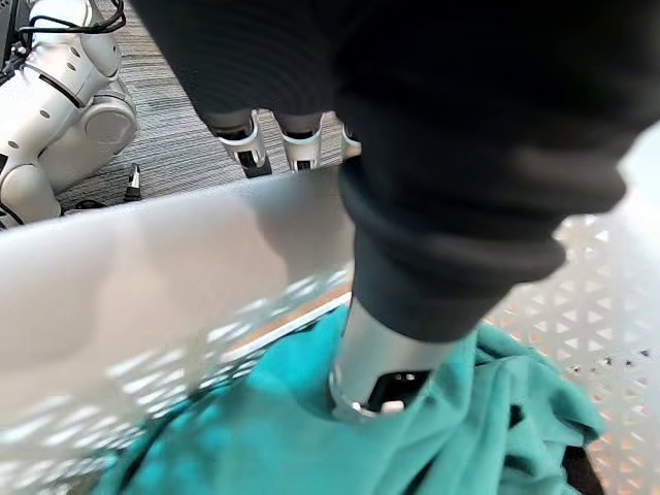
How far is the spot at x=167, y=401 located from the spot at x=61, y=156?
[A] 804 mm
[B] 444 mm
B
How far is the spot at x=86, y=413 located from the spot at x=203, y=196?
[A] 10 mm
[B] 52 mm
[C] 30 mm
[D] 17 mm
B
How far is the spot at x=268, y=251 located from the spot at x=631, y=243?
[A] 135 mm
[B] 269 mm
A
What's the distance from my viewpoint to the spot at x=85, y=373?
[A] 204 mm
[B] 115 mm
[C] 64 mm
C
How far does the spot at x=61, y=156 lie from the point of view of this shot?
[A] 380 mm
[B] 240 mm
A
